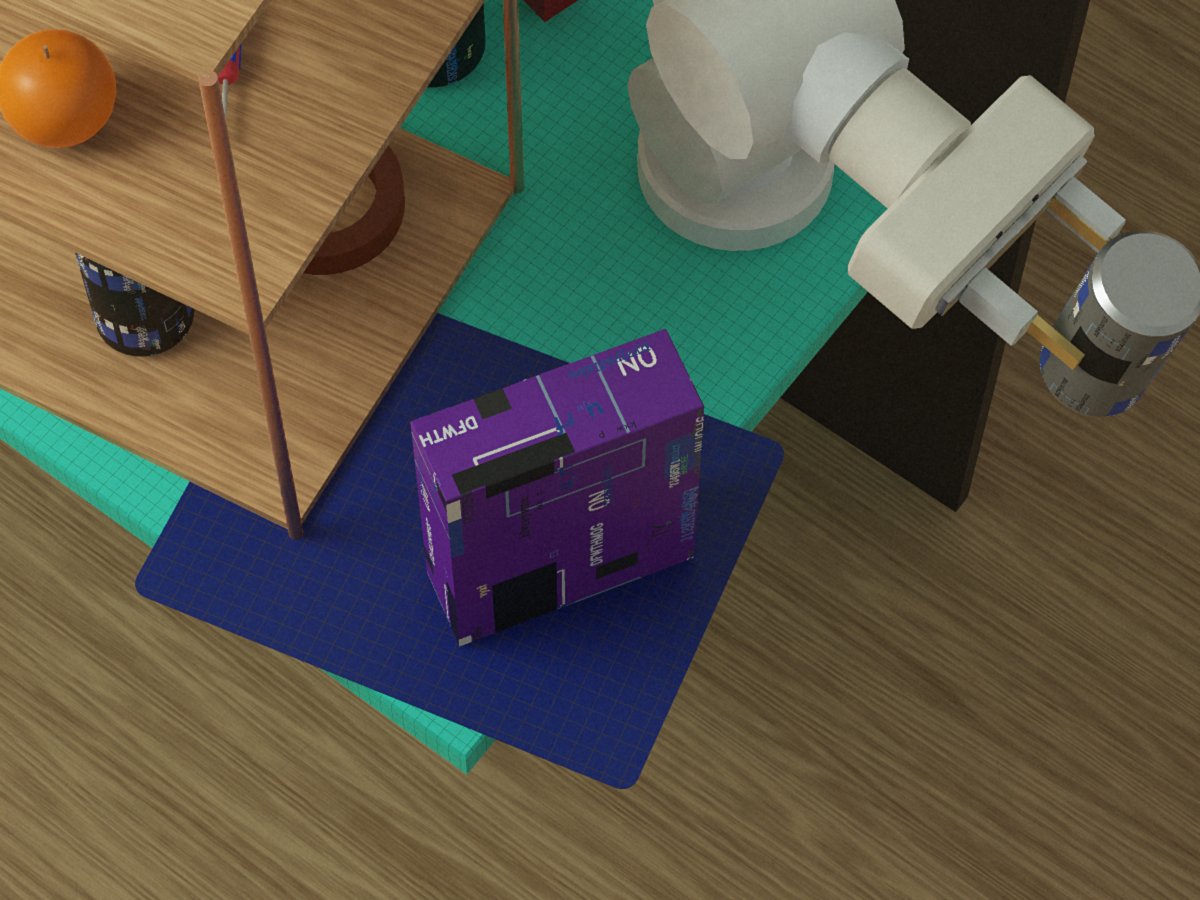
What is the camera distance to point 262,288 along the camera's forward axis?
1779 millimetres

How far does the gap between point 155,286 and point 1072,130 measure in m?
0.542

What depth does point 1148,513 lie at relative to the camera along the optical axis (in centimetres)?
282.2

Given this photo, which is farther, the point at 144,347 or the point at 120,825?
the point at 120,825

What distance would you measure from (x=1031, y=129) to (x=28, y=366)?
0.702m

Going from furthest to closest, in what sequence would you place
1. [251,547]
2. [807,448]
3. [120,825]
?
[807,448], [120,825], [251,547]

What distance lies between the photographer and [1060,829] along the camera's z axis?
267.9 centimetres

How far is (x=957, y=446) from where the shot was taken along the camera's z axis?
2.723m

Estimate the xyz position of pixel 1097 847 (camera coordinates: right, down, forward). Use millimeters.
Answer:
(435, 348, 2672)

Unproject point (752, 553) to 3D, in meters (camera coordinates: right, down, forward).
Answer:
(0.140, 0.095, 2.802)

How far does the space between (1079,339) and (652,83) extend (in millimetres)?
404

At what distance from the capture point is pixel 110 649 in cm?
275.6

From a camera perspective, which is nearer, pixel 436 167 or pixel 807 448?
pixel 436 167

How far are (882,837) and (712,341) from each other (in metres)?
0.752

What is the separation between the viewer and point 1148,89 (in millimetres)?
3040

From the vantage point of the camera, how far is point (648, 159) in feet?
6.877

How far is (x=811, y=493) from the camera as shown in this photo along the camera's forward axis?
9.287ft
